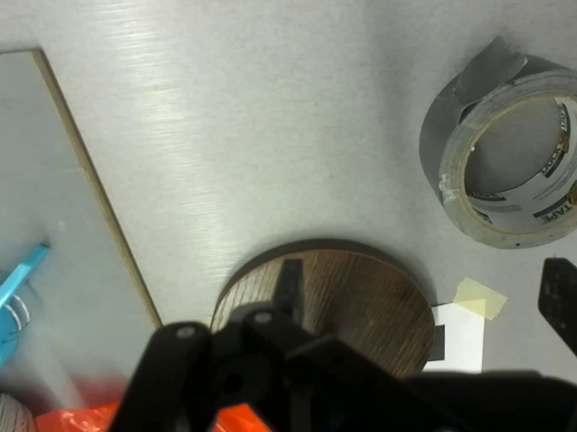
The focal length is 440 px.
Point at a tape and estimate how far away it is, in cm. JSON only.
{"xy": [521, 216], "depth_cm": 26.2}
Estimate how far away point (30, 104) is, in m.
0.248
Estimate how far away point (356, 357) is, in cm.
9.3
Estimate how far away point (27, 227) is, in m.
0.286
